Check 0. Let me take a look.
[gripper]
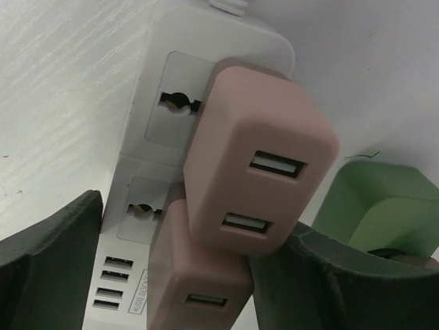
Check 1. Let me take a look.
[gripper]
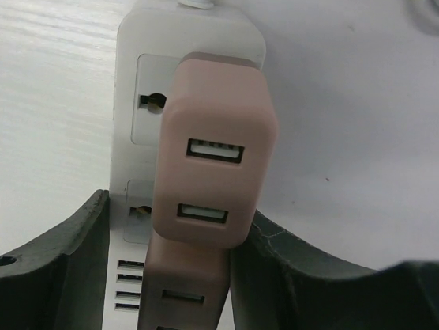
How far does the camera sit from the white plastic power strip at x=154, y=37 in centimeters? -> 10.5 cm
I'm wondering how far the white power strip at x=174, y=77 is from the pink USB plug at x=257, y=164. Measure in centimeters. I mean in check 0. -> 4.6 cm
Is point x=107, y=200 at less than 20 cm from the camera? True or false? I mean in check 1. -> true
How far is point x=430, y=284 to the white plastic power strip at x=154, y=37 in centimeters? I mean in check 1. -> 9.6 cm
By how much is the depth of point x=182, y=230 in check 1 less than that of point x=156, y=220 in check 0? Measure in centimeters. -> 5.0 cm
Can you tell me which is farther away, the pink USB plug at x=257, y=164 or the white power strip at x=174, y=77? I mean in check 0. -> the white power strip
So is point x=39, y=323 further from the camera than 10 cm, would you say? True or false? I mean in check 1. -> false
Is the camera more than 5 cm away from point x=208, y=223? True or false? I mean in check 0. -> true
